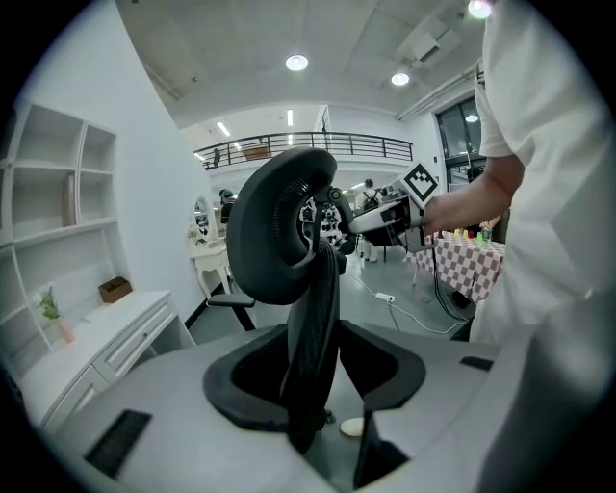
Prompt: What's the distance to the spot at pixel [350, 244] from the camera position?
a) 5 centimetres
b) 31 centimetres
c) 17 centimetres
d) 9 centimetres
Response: b) 31 centimetres

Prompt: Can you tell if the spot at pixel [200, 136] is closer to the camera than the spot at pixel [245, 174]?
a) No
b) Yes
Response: a) No

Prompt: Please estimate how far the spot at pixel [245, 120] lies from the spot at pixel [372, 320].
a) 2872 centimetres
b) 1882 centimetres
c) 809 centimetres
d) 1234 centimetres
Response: c) 809 centimetres

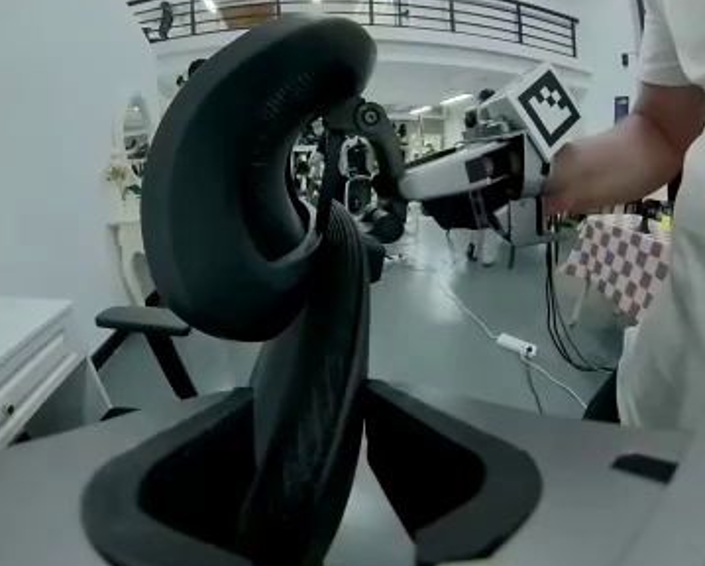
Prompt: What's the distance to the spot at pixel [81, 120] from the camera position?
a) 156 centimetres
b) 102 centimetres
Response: b) 102 centimetres

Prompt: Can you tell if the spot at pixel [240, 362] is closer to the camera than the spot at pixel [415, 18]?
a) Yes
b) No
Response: a) Yes

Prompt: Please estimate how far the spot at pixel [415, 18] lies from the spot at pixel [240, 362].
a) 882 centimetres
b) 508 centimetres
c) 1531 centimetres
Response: b) 508 centimetres

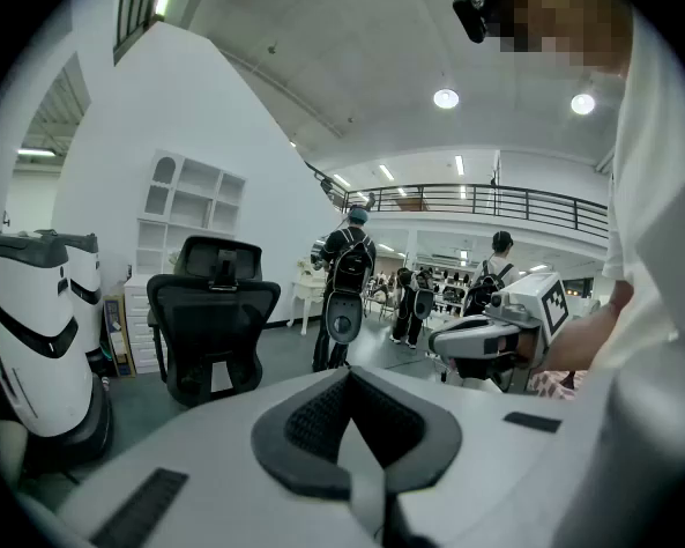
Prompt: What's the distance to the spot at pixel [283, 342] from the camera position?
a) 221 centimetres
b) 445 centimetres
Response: a) 221 centimetres

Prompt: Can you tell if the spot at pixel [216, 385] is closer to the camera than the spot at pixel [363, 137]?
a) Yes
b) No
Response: a) Yes

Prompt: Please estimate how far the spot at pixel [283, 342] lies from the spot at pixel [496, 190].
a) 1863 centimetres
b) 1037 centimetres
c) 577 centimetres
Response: c) 577 centimetres

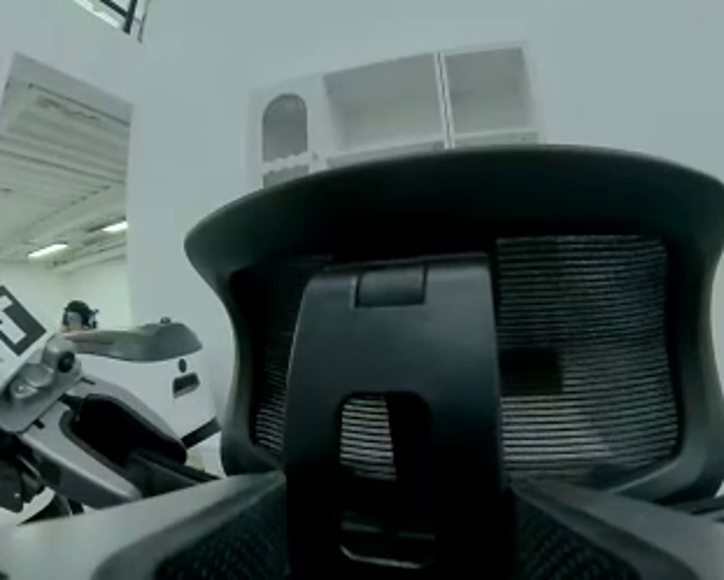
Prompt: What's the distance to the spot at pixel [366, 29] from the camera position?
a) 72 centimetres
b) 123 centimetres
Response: b) 123 centimetres

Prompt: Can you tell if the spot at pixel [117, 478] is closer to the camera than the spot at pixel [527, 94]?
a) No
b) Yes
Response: b) Yes

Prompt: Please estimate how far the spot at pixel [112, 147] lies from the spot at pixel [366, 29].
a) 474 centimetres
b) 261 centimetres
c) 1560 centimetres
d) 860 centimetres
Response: b) 261 centimetres

